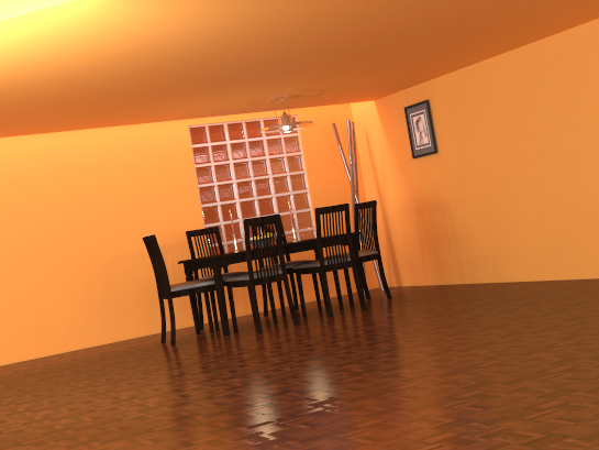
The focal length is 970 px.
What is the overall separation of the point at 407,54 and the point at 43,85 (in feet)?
7.98

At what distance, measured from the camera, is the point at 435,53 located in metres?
6.69

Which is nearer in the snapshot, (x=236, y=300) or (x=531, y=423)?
(x=531, y=423)

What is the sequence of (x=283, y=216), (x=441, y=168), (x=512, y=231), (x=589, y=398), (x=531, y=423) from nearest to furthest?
(x=531, y=423)
(x=589, y=398)
(x=512, y=231)
(x=441, y=168)
(x=283, y=216)

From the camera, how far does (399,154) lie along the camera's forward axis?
8651 mm

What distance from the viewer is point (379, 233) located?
913 centimetres

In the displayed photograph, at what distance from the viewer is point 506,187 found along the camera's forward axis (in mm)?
7427

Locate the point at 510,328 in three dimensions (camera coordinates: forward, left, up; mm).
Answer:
(4968, -1071, -522)

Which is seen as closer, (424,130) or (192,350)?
(192,350)

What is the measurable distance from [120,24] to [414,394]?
211 centimetres

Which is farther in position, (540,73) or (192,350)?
(540,73)

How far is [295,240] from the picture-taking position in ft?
25.1

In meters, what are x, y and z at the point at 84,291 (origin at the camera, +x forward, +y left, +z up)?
(7.98, 1.75, -0.53)

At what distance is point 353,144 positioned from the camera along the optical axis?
899cm

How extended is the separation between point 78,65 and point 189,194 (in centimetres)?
337

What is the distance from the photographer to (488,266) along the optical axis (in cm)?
776

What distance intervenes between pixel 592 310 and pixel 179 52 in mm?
2582

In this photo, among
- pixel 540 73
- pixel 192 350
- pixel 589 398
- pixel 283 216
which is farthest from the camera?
pixel 283 216

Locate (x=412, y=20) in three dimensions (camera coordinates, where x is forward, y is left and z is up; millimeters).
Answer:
(5383, -632, 1141)

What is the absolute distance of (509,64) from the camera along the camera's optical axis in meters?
7.18

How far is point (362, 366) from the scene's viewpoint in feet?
14.8

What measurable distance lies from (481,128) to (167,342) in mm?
2913

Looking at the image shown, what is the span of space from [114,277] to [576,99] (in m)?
3.95
